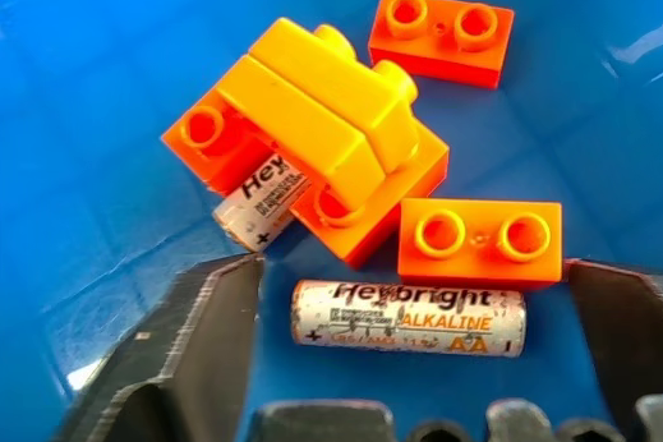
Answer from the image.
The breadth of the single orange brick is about 1.7 cm.
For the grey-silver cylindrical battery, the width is 1.3 cm.
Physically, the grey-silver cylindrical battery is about 4.8 cm in length.
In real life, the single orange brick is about 3.1 cm long.
